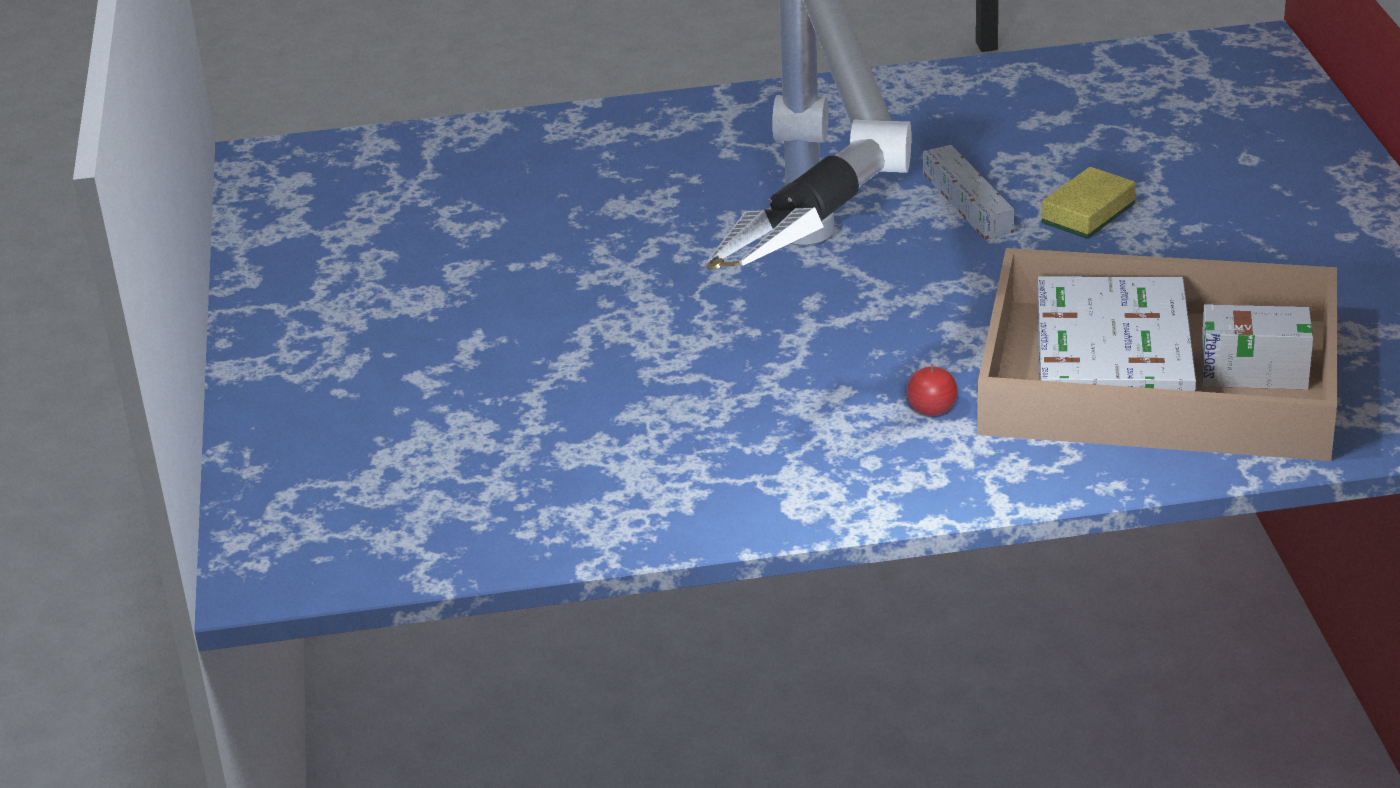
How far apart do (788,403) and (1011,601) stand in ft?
3.91

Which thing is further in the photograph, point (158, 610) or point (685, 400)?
point (158, 610)

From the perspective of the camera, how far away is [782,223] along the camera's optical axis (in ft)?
9.04

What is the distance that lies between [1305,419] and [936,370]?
16.69 inches

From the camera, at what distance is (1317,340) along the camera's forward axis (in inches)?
119.22

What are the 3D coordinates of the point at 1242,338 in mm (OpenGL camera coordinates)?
(632, 65, -2915)

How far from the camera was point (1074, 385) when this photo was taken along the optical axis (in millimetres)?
2849

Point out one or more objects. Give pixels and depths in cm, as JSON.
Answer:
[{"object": "box", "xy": [1256, 346], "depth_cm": 291.9}]

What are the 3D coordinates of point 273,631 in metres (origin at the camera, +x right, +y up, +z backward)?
(-0.460, -0.256, -2.702)

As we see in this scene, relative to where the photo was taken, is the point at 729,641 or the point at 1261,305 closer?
the point at 1261,305

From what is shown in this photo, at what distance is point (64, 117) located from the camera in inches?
223.68

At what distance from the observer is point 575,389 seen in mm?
3034

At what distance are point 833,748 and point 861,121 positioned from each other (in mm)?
1250

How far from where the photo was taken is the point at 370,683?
3978 millimetres

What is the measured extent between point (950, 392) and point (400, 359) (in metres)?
0.69

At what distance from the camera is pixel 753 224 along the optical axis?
2803mm

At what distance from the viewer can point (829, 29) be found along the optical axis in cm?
296.6

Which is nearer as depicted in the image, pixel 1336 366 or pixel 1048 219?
pixel 1336 366
